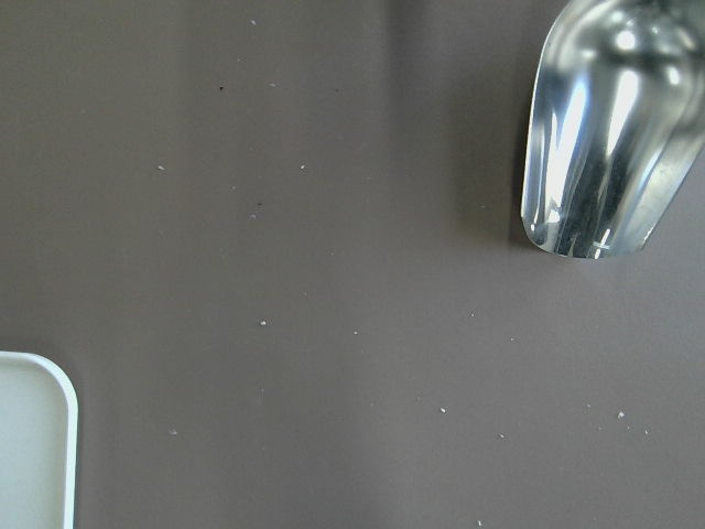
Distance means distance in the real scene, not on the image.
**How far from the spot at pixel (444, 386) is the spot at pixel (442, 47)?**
Just about 7.9 inches.

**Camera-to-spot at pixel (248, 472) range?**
Its depth is about 12.1 inches.

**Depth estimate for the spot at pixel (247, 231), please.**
Somewhere near 12.1 inches.

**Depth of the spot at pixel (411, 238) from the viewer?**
11.9 inches.

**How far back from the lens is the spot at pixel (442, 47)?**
It's about 11.9 inches away.

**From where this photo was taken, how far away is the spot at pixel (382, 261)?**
The camera is 11.9 inches from the spot at pixel (382, 261).

